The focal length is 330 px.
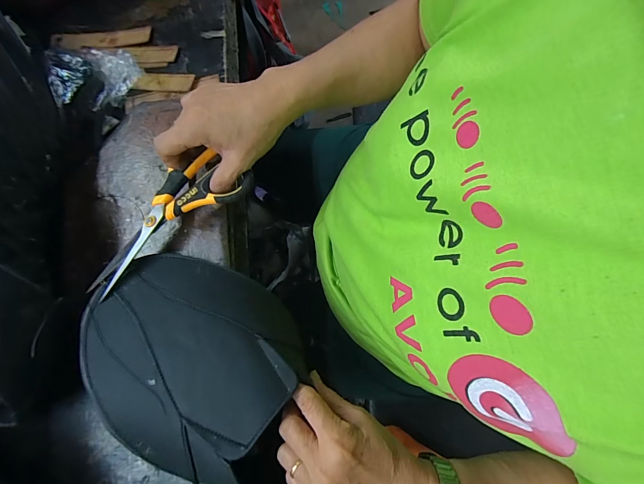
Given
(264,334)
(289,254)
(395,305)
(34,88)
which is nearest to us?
(395,305)

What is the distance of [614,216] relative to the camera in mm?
131

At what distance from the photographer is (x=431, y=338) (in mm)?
218

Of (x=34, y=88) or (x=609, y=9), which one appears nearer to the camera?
(x=609, y=9)

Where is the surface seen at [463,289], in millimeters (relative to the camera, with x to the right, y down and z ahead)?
(84, 28, 195)

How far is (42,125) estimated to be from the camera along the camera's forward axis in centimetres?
33.5

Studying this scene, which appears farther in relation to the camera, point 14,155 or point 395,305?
point 14,155

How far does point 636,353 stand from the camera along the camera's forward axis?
130mm

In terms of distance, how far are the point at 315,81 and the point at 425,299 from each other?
8.70 inches

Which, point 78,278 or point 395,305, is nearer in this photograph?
point 395,305

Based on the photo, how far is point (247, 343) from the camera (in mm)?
293

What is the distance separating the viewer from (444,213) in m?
0.209

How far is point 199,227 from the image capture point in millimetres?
357

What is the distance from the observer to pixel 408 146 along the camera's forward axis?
22.7 cm

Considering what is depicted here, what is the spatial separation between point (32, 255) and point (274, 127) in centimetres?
24.9

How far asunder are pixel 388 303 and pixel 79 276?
314mm

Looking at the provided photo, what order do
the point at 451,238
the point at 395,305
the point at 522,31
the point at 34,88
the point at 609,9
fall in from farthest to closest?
1. the point at 34,88
2. the point at 395,305
3. the point at 451,238
4. the point at 522,31
5. the point at 609,9

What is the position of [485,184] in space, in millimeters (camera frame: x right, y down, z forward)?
(88, -31, 178)

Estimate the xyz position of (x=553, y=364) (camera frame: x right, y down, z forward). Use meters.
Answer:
(0.112, 0.060, 0.160)

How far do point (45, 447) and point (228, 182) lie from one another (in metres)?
0.311

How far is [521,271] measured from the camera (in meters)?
0.169

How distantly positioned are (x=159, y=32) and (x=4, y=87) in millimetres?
202

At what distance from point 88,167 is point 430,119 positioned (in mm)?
369
